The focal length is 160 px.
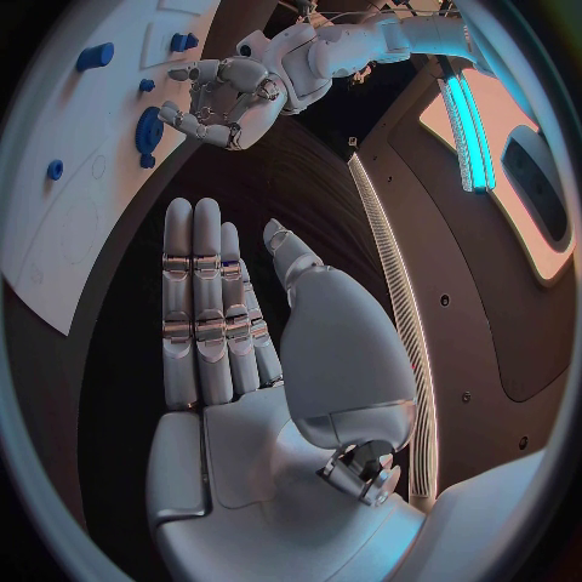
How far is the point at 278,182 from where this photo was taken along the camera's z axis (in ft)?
3.647

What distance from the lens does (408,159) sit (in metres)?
1.452

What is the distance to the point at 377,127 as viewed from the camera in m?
1.944

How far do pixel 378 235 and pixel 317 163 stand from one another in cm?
108.9

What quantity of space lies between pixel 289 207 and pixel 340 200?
92.9 cm

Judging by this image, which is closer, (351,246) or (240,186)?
(240,186)

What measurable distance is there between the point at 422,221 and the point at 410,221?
15.7 centimetres

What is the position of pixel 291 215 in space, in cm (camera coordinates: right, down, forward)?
(3.1, -40.6, 105.3)

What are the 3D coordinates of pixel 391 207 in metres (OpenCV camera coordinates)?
(1.330, -0.844, 1.729)

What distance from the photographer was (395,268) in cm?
161.9

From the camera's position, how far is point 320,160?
6.020ft

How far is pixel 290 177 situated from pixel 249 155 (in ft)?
1.225

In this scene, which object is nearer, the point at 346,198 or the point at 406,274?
the point at 406,274

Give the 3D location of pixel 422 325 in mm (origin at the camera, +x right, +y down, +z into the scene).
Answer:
(1303, 272, 1228)

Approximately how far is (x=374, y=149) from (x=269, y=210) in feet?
7.696

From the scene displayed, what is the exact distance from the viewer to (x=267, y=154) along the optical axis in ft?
3.859

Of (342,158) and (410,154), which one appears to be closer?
(410,154)

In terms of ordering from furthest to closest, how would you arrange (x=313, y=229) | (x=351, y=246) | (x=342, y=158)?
1. (x=342, y=158)
2. (x=351, y=246)
3. (x=313, y=229)

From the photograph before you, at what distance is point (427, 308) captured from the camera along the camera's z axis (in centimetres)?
120.4

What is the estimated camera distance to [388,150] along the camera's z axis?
1752 millimetres

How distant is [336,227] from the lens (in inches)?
54.73

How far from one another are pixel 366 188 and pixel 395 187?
1.881ft

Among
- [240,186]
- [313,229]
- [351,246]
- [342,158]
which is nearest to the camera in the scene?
[240,186]
